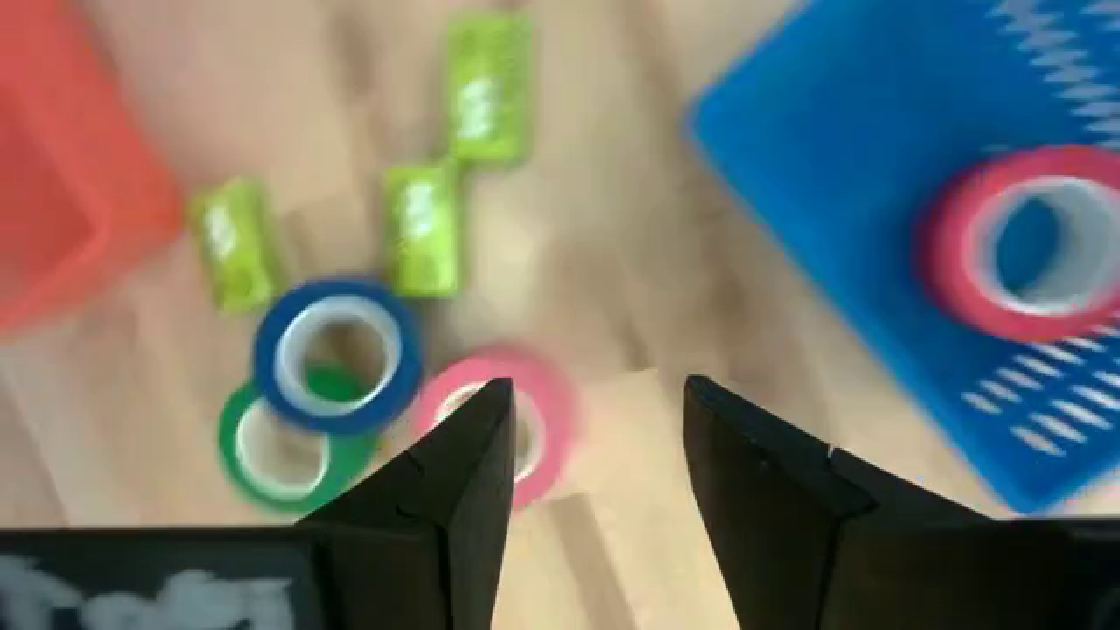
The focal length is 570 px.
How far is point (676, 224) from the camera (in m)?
0.219
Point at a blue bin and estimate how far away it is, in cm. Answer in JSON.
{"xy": [910, 209], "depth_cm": 20.4}
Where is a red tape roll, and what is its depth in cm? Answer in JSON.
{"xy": [1035, 245], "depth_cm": 19.7}
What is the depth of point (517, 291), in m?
0.234
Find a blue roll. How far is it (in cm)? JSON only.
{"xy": [336, 357], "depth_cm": 25.3}
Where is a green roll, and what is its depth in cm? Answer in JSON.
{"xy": [263, 445], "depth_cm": 24.9}
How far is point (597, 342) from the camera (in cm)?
23.2
